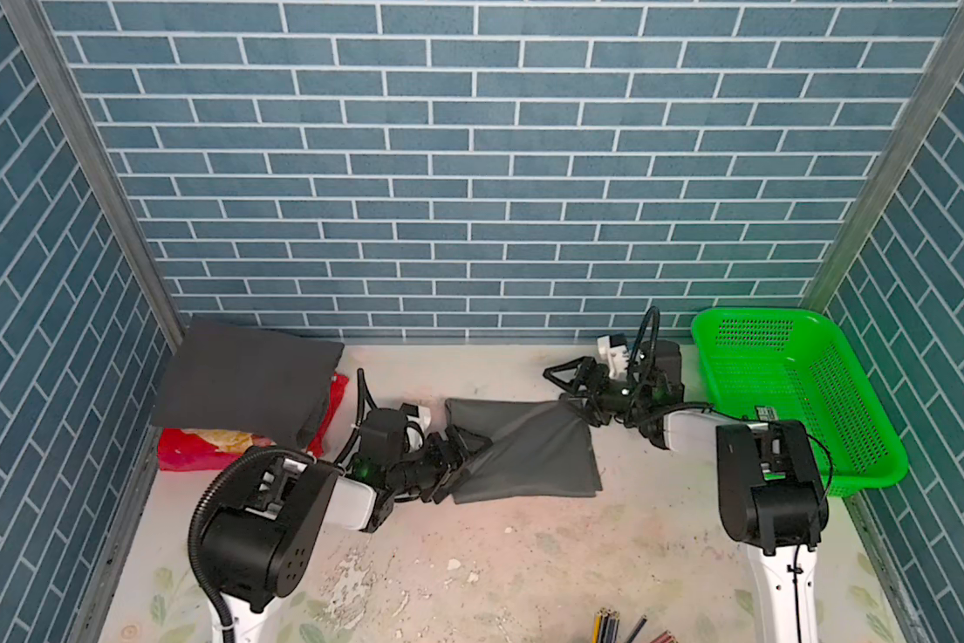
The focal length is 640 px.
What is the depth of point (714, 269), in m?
1.15
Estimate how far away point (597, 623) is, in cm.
72.7
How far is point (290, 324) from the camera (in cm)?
123.5
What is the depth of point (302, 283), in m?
1.17
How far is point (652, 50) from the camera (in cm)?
85.9
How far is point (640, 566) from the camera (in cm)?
95.0
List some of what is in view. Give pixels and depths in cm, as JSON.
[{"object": "folded dark grey t shirt", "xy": [229, 375], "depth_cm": 100.6}]
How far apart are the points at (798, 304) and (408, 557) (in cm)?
86.9
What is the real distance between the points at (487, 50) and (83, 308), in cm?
68.9
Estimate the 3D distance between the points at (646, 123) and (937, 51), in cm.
38.2
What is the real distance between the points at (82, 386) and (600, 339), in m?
0.81
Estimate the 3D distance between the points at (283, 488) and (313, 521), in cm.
6.1
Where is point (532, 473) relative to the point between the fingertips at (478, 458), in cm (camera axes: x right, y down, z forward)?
8.7, 2.5, 1.5
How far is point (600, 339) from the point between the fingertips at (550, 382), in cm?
11.1
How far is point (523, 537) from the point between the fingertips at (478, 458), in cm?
14.1
